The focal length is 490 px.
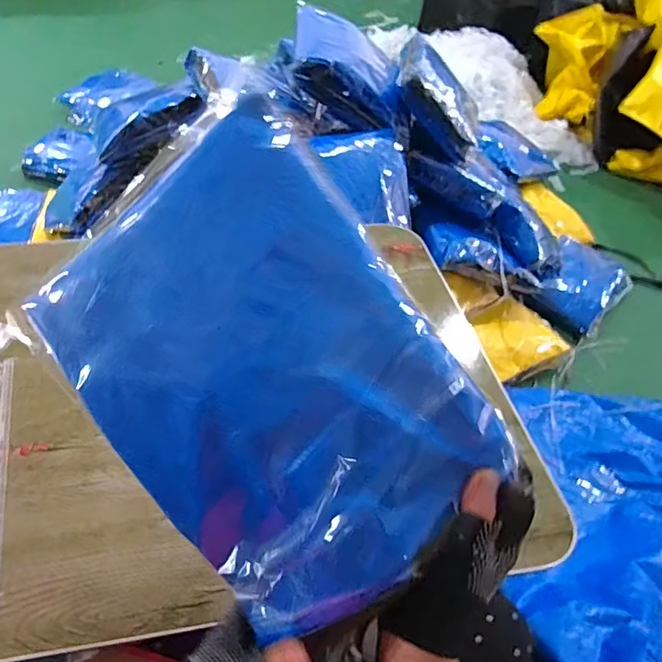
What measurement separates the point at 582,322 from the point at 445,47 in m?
1.753

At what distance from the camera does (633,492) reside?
1.059m

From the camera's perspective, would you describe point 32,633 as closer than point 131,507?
Yes

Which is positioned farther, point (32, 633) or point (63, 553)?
point (63, 553)

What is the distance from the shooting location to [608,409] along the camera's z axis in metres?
1.232

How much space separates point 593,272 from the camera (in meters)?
1.572

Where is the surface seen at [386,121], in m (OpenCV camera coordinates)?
(0.118, -0.484, 1.207)

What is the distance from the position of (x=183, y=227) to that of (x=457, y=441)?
9.09 inches

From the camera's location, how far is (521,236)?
1.350m

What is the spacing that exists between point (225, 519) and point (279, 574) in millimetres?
52

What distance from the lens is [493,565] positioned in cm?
33.1

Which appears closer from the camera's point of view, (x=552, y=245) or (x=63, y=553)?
(x=63, y=553)

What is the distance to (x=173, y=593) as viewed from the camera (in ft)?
1.509

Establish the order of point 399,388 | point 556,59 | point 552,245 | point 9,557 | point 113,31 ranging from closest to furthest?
point 399,388, point 9,557, point 552,245, point 113,31, point 556,59

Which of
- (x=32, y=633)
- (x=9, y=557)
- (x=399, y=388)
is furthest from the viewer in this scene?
(x=9, y=557)

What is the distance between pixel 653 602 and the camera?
2.624 ft

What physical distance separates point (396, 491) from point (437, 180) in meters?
1.136

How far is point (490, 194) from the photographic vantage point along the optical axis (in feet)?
4.113

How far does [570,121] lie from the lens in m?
2.383

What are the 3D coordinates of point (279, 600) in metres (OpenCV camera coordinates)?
(-0.037, 0.188, 0.325)

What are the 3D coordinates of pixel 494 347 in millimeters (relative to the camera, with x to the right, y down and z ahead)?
(404, 49, 1308)

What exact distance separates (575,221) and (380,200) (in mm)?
1068

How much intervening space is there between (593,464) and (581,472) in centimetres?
6.1
